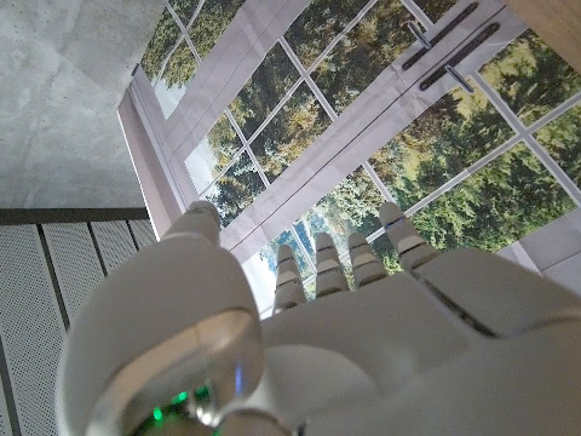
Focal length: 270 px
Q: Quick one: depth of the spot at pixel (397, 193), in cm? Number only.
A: 49.2
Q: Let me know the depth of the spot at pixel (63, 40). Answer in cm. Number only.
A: 80.6
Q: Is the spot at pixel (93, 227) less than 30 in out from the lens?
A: no
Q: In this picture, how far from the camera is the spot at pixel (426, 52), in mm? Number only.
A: 469
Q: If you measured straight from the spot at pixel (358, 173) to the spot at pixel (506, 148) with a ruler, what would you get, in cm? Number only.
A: 22.2
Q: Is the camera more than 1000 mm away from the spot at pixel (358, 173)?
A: no
